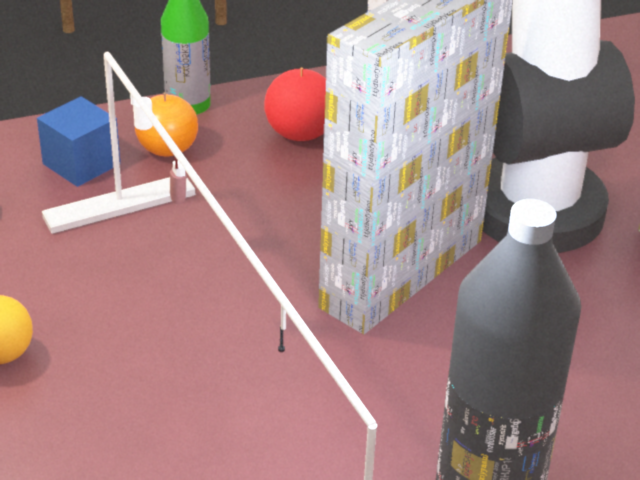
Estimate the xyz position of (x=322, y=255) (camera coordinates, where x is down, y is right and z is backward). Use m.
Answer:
(0.015, 0.002, -1.234)

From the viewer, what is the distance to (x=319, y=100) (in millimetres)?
1454

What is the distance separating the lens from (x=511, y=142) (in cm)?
128.8

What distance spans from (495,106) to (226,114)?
398 mm

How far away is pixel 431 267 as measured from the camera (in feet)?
4.267

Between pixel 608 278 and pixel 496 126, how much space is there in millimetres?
191

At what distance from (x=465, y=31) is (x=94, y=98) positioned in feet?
6.539

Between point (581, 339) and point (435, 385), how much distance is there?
15.8 cm

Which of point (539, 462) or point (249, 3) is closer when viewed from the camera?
point (539, 462)

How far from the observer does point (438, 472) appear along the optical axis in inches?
41.39

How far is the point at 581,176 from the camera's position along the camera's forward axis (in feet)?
4.425

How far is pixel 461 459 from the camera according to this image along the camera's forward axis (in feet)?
3.292

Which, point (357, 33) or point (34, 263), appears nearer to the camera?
point (357, 33)

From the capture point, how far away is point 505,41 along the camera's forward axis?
1214 mm

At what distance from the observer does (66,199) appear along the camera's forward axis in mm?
1404

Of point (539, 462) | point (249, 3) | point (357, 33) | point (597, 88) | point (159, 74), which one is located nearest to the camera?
point (539, 462)

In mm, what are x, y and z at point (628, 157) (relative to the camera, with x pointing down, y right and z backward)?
(-94, 351, -1493)

